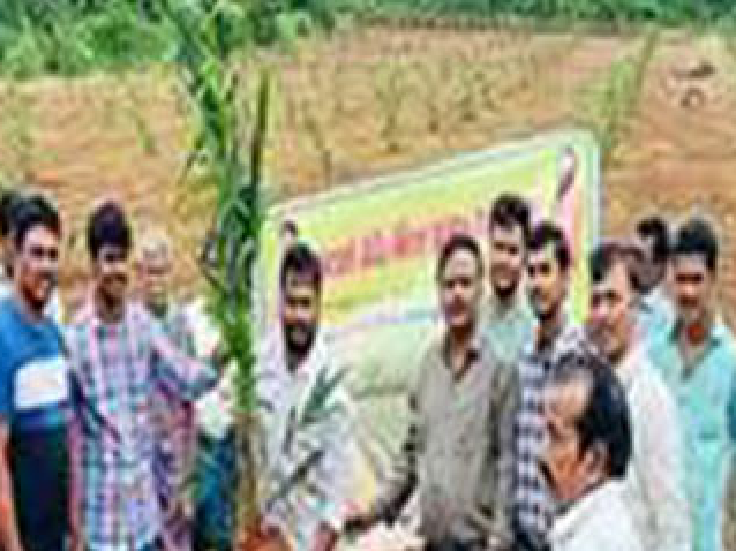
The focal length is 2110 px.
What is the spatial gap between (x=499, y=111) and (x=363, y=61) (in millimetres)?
7399

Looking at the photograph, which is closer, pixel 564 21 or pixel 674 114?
pixel 674 114

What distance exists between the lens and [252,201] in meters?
5.77

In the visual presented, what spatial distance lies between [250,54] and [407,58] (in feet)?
73.6

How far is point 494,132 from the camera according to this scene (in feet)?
66.4

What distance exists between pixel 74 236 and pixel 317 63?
47.5 ft

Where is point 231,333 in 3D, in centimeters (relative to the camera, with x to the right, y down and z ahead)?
(-37, 16, 574)

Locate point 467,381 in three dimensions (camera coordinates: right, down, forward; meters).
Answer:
(0.25, 0.27, 5.45)

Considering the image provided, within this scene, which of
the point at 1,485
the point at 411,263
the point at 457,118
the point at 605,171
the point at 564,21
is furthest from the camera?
the point at 564,21

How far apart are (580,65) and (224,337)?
75.0ft

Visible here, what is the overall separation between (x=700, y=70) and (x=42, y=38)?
8.79 metres

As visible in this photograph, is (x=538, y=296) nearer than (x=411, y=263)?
Yes

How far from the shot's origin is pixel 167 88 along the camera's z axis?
23.6 m

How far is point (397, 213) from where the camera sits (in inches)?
260

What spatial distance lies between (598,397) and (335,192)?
3022 millimetres

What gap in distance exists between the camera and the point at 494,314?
18.6 ft

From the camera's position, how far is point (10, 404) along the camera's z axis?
5231mm

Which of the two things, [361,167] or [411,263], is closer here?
[411,263]

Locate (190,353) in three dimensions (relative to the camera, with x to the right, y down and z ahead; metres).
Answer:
(-0.53, 0.23, 6.29)

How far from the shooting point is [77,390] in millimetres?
5626

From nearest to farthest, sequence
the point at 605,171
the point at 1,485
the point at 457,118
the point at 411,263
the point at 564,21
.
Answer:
1. the point at 1,485
2. the point at 411,263
3. the point at 605,171
4. the point at 457,118
5. the point at 564,21

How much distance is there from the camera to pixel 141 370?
5673 mm

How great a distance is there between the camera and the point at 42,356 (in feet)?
17.3
